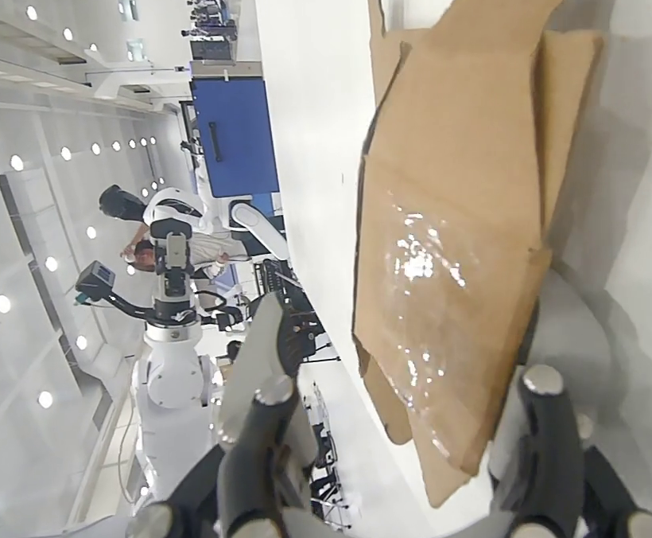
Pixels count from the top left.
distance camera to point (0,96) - 193.5 in
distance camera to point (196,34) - 238.2 in
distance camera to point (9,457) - 164.7 in
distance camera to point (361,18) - 8.9 in
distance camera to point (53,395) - 193.8 in
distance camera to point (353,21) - 9.5 in
